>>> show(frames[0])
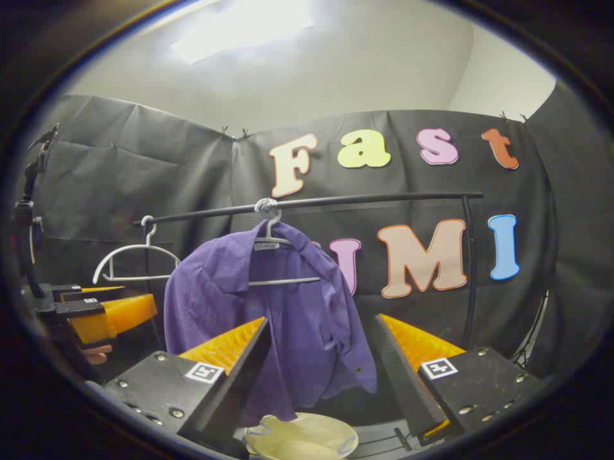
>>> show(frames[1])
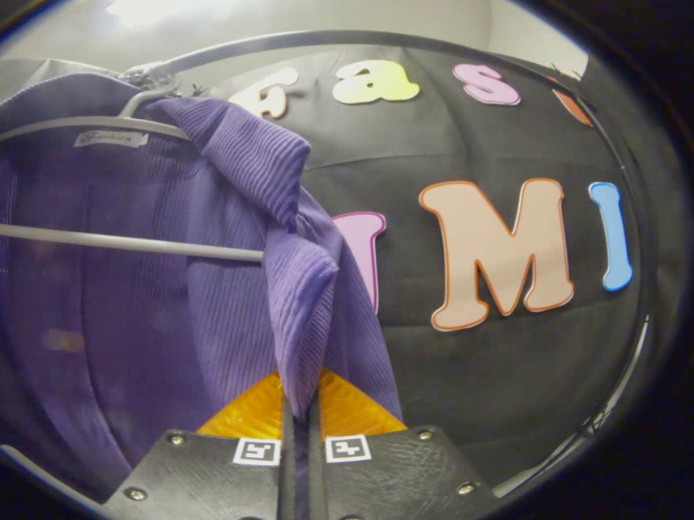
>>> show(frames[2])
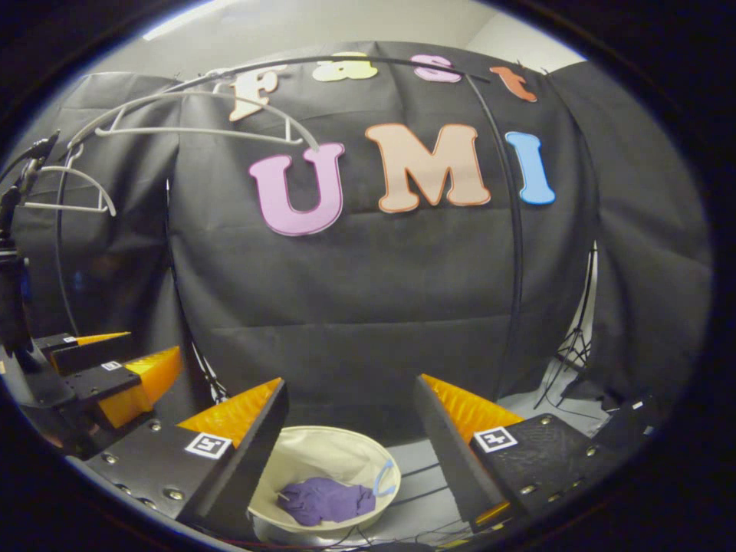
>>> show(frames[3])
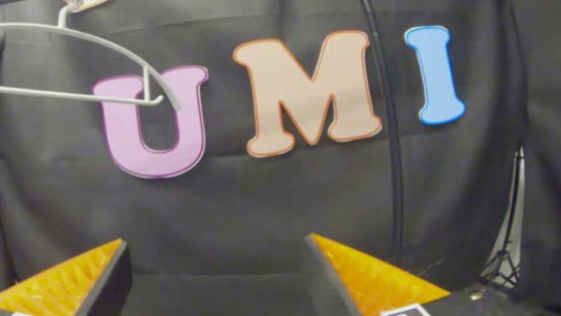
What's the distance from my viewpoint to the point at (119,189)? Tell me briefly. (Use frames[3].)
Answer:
I'd say 73 centimetres.
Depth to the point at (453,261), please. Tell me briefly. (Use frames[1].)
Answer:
That's 43 centimetres.
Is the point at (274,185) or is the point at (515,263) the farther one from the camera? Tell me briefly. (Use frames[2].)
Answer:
The more distant is the point at (274,185).
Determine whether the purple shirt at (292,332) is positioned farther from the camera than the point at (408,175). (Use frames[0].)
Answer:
No.
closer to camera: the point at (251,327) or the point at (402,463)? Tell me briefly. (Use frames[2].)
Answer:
Should be the point at (251,327).
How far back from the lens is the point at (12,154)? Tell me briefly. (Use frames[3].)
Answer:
It's about 65 centimetres away.
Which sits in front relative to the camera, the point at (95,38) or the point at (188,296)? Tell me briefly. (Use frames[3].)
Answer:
The point at (95,38) is closer to the camera.
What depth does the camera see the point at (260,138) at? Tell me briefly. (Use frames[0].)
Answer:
Looks like 107 centimetres.
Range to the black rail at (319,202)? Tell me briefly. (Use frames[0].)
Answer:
Looks like 43 centimetres.
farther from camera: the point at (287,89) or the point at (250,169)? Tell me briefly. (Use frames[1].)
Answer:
That's the point at (287,89).
